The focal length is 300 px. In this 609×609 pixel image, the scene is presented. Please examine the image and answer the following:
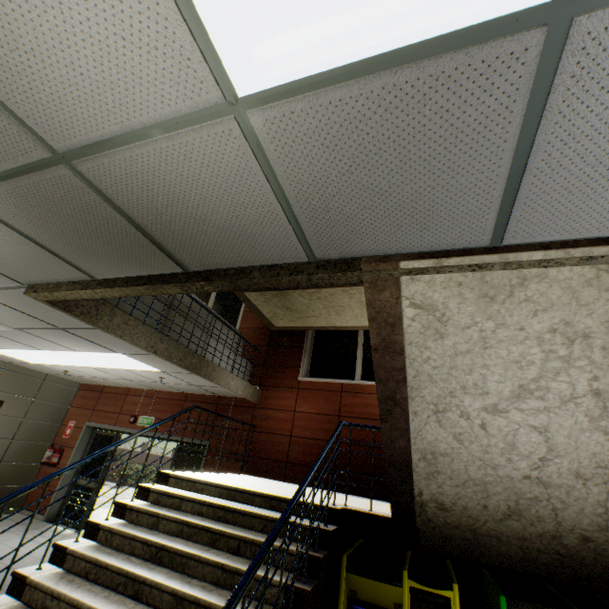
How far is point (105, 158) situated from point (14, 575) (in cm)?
388

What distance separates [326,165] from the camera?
1312 mm

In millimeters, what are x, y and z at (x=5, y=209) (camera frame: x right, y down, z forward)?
(-1907, -603, 1940)

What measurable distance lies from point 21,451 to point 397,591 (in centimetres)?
989

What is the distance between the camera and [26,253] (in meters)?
2.42

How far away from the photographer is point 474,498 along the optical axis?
2545mm

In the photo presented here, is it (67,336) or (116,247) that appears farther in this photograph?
(67,336)

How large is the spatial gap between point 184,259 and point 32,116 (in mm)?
1024

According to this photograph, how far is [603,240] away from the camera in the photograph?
1.45 meters

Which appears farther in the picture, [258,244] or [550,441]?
[550,441]

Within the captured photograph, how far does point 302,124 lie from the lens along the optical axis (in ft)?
3.84

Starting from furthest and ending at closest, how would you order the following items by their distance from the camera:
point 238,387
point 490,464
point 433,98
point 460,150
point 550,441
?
point 238,387 → point 490,464 → point 550,441 → point 460,150 → point 433,98

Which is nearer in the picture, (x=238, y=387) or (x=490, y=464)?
(x=490, y=464)

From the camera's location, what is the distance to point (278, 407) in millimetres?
6832

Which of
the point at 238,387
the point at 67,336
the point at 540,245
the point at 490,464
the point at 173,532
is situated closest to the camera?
the point at 540,245

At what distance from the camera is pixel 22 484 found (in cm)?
779

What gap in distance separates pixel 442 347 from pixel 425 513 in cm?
191

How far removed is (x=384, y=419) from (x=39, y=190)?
2.73 meters

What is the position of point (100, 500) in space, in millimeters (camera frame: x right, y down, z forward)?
(-9002, 8624, 13430)

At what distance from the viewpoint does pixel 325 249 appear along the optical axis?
183 cm

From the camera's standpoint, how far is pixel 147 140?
1.35 m

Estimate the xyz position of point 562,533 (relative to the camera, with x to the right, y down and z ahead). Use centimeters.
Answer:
(207, 183, 244)

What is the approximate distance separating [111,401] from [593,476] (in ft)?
32.4
